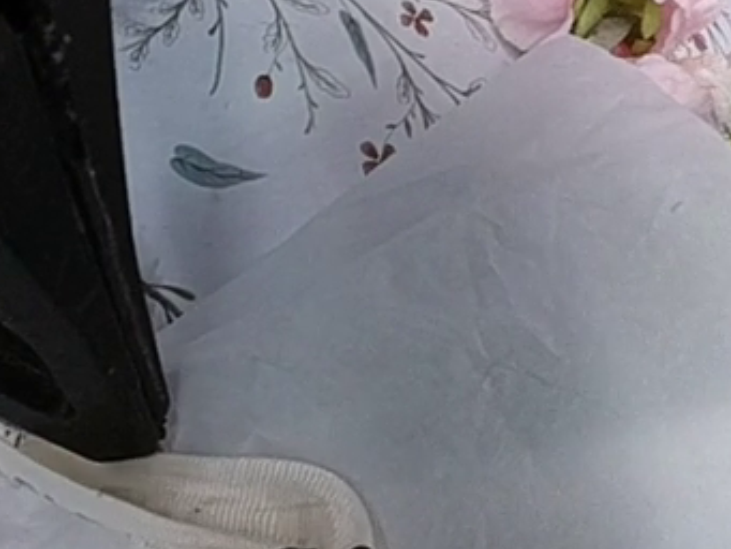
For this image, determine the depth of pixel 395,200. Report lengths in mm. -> 156
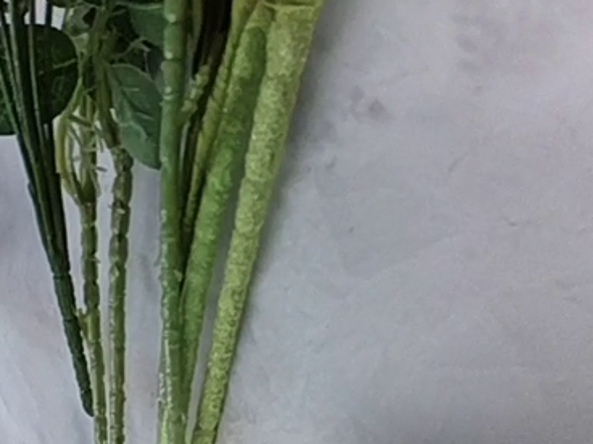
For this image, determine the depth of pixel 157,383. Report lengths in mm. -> 167
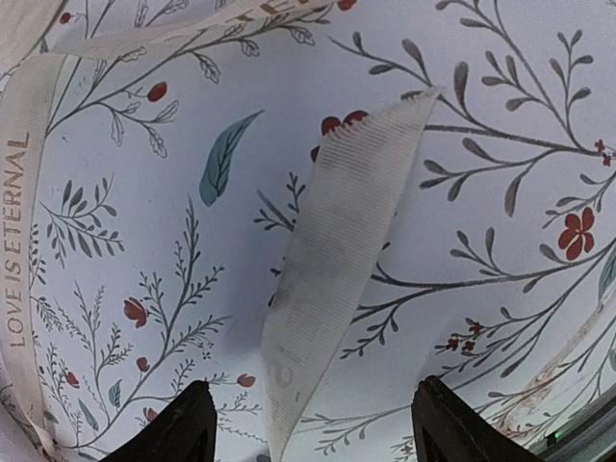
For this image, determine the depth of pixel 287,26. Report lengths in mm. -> 82
